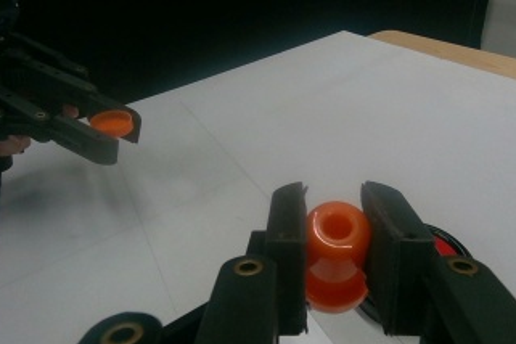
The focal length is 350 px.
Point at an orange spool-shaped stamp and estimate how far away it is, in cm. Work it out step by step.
Pixel: (338, 227)
Opposite edges: (336, 312), (339, 201)
Apparent span = √((339 − 336)² + (312 − 201)²) = 111 px
Real span ≈ 3.0 cm
Distance = focal length × real span ÷ apparent span = 350 × 3.0 ÷ 111 = 9.5 cm
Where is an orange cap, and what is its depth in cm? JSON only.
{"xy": [113, 121], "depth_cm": 24.4}
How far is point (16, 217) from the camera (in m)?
0.30
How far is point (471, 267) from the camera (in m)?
0.07
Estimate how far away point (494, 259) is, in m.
0.20
